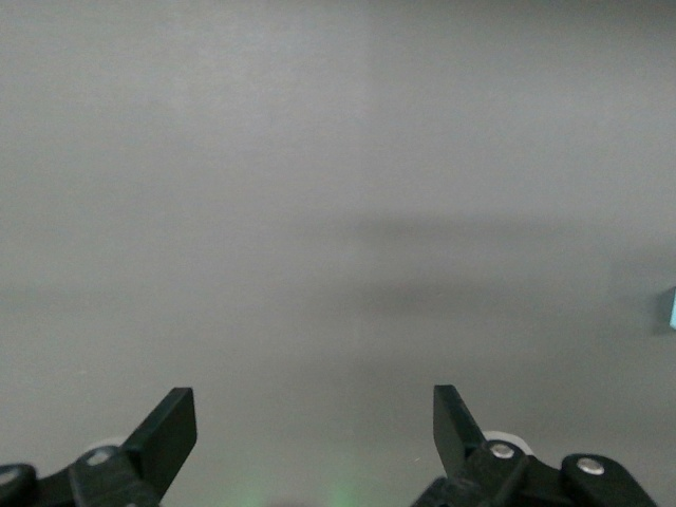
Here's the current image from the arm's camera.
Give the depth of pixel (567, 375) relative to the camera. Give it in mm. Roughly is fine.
591 mm
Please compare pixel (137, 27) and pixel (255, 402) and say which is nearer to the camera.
pixel (137, 27)
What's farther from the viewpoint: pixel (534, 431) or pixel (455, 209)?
pixel (534, 431)
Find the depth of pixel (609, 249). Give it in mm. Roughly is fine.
536 mm
